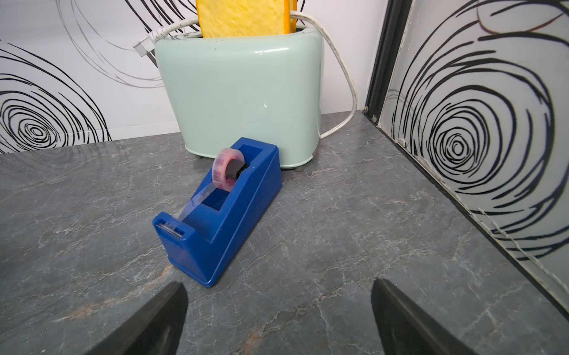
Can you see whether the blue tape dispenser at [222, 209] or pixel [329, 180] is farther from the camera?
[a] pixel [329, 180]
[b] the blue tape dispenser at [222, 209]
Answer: a
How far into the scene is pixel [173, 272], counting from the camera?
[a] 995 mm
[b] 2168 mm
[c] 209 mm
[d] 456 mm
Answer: c
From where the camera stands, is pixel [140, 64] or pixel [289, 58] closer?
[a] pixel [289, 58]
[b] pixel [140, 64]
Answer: a
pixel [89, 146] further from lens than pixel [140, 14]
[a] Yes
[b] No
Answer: a
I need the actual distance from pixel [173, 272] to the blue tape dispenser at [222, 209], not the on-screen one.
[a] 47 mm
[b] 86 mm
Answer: b
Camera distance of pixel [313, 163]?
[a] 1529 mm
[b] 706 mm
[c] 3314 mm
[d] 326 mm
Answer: d
